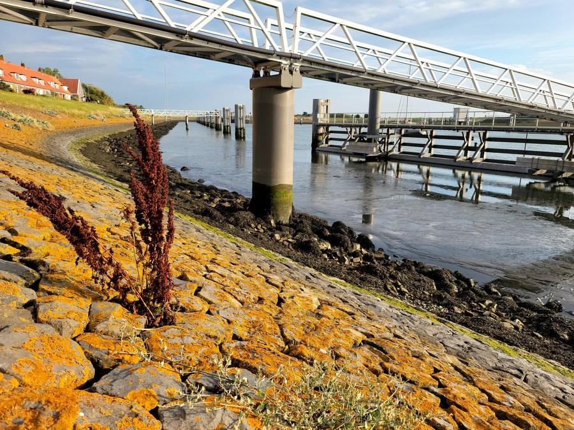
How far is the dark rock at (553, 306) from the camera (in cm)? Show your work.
Edge pixels: (546, 302), (563, 311)
Real size ≈ 37.5 cm
Size in pixels = √((563 − 546)² + (311 − 302)²) = 19 px
Focal length ≈ 380 px
Depth = focal length × real size / size in pixels = 380 × 37.5 / 19 = 750.0 cm
